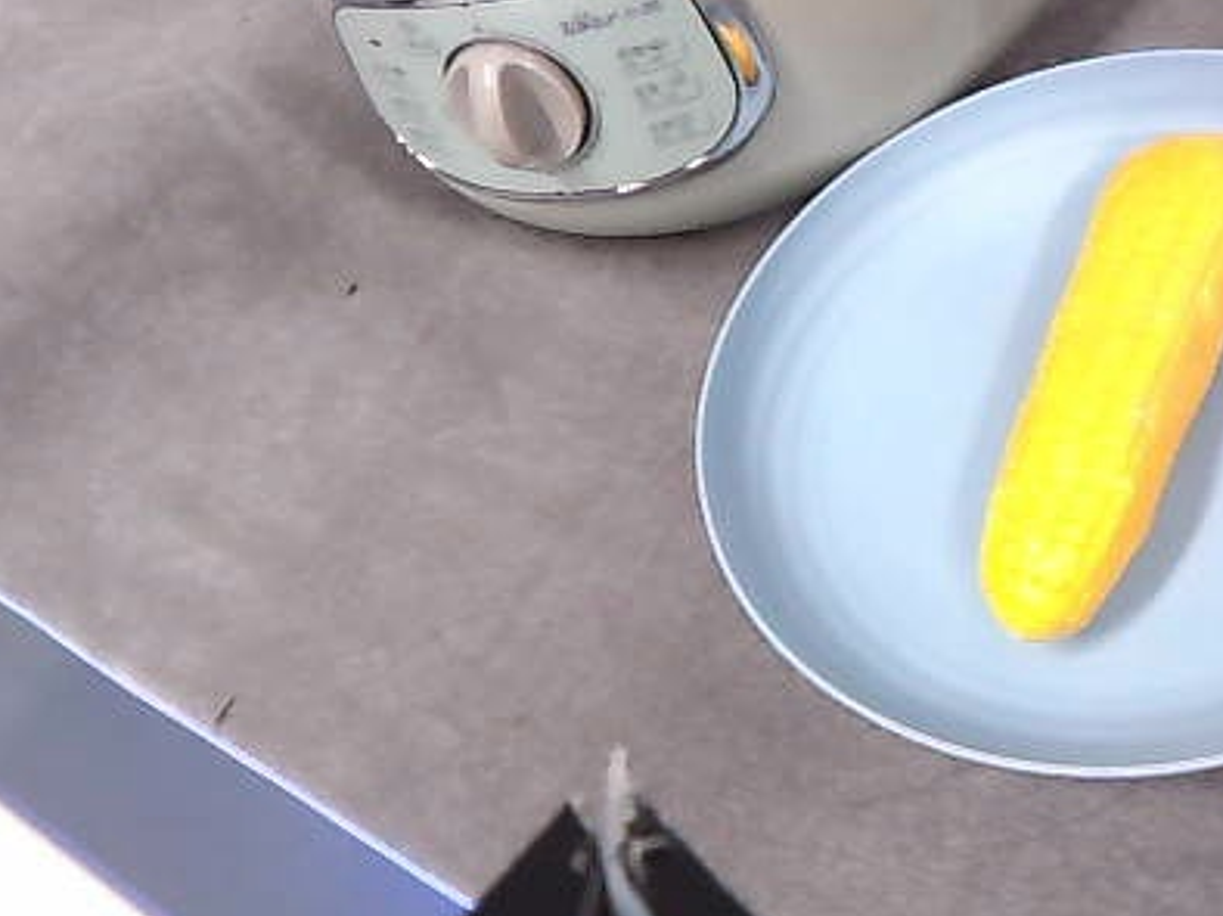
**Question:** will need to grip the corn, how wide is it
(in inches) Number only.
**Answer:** 1.4

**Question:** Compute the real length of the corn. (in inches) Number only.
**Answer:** 5.1

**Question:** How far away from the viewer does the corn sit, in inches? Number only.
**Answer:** 12.7

